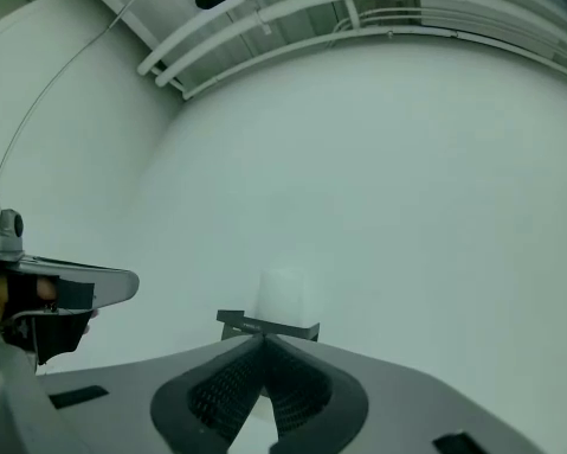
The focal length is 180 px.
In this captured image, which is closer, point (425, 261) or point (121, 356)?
point (425, 261)

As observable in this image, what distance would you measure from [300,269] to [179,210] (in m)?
0.521

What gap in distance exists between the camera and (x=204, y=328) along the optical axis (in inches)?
15.33

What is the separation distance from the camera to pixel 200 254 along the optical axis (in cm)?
49.4

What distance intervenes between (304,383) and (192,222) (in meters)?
0.600

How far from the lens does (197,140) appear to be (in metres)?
0.820

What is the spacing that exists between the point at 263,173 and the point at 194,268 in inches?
13.87

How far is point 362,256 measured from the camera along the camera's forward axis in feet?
1.146

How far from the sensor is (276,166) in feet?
1.753

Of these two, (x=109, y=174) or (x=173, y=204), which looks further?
(x=109, y=174)

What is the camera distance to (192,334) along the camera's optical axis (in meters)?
0.392

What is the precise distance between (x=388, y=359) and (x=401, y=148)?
0.489 m

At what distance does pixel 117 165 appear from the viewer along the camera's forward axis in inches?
32.08

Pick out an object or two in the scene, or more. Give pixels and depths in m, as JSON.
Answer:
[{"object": "roll", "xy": [288, 294], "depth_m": 0.364}]

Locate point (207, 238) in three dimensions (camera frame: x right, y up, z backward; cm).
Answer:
(-22.7, -3.3, -50.9)

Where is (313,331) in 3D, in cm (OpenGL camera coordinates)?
(5.3, -17.6, -27.3)

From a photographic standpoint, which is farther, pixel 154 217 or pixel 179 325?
pixel 154 217

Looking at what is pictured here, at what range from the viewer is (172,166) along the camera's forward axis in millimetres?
807
